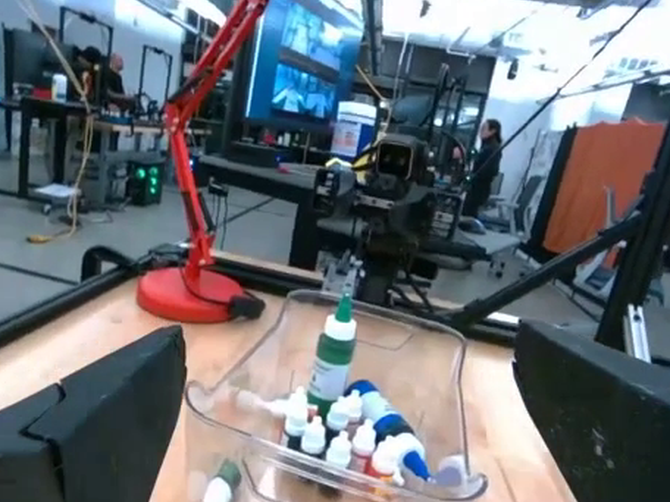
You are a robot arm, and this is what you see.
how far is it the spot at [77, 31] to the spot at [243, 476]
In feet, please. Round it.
Roughly 16ft in a straight line.
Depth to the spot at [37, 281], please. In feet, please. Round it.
8ft.
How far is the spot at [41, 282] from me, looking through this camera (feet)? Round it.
About 7ft.
